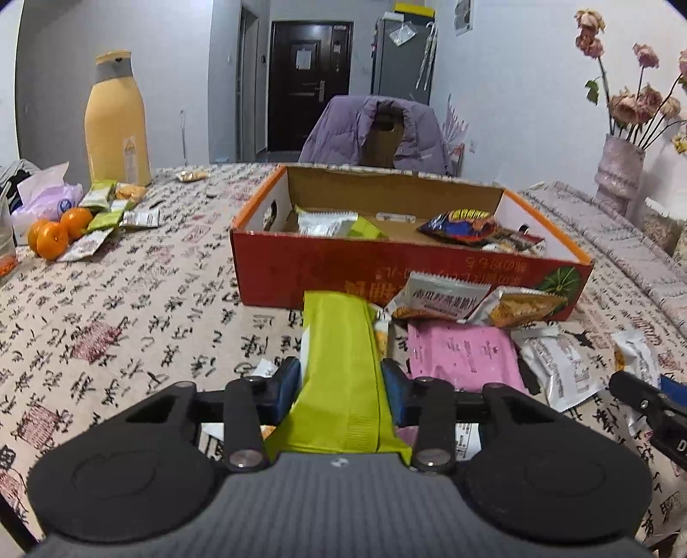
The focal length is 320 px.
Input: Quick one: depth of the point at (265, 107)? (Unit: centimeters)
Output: 409.9
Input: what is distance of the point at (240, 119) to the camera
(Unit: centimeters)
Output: 324.5
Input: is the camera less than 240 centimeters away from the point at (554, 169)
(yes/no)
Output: Yes.
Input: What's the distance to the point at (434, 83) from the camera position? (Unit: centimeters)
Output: 246.5
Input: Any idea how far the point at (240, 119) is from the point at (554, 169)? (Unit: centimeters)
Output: 335.1
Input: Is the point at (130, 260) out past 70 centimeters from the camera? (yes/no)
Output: No.
